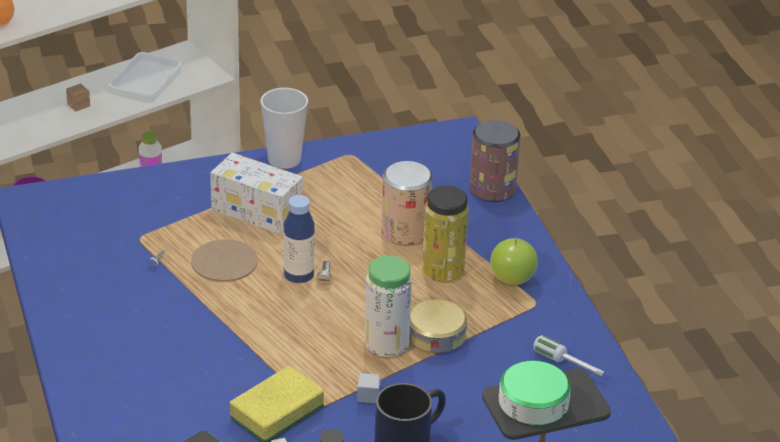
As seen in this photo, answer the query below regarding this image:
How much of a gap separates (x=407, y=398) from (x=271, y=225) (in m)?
0.482

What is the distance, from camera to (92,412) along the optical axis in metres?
2.679

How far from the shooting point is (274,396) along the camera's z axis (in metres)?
2.664

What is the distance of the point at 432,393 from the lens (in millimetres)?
2623

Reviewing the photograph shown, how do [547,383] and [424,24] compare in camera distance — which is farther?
[424,24]

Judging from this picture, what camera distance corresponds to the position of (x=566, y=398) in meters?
2.357

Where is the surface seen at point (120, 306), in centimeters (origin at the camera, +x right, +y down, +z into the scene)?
(-39.1, 12.3, 286.3)

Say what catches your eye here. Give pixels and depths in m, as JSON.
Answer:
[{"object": "bottle", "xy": [299, 241], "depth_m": 2.868}, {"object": "sponge", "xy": [277, 404], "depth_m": 2.651}]

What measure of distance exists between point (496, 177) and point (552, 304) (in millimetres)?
264

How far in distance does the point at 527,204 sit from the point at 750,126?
56.16 inches

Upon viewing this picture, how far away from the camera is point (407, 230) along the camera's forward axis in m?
2.973

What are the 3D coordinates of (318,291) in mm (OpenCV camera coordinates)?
(-105, 103, 2899)

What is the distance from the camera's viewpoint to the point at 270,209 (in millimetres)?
2990

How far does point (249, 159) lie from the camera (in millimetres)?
3040

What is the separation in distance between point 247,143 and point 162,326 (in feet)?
4.848

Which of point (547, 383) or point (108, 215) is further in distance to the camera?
point (108, 215)

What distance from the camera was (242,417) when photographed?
104.18 inches

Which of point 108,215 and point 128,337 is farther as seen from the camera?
point 108,215
